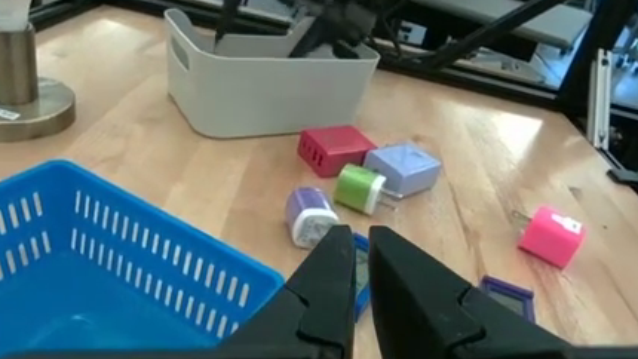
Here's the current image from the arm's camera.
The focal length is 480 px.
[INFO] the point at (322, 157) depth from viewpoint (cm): 46.1
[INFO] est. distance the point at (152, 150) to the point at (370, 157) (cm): 20.5
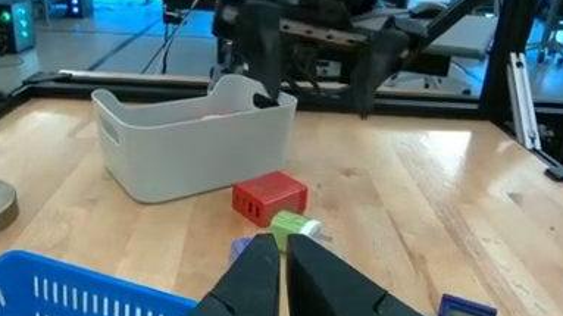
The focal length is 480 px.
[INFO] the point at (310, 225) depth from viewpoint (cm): 41.8
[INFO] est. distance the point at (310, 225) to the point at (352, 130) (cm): 37.4
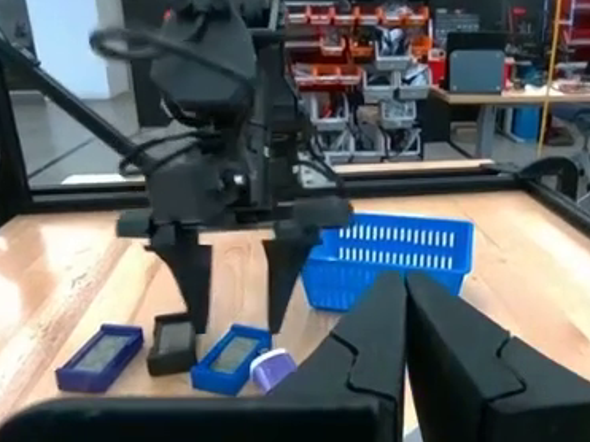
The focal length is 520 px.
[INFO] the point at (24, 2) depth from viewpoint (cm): 444.4
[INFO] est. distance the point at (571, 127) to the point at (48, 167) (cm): 341.7
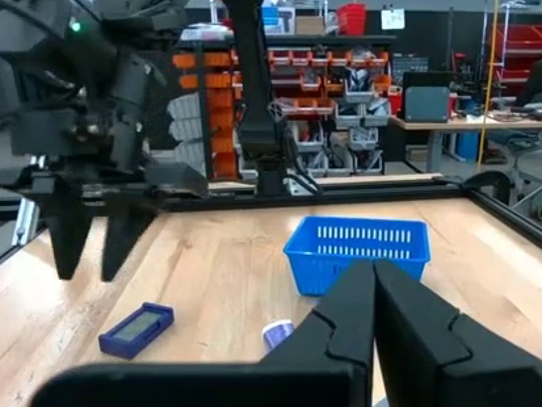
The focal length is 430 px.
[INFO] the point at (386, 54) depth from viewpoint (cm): 217.8
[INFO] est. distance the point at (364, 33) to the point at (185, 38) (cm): 104.6
